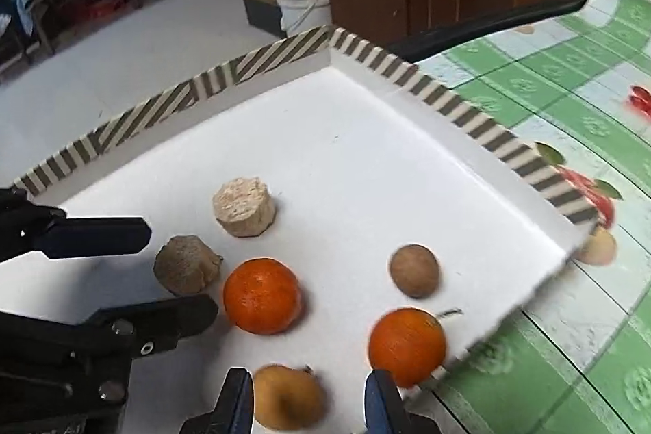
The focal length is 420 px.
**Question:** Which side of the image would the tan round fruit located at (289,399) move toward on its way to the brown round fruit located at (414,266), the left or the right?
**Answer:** right

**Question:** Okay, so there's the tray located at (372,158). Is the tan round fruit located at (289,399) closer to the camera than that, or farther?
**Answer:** closer

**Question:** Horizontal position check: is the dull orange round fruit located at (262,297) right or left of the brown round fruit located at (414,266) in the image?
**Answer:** left

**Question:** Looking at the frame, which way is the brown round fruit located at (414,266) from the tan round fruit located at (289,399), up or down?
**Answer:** up

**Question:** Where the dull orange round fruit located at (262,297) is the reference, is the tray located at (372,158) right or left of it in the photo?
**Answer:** right

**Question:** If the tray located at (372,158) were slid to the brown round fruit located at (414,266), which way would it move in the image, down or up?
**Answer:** down

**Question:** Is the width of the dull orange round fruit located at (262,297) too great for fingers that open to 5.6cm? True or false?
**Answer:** false

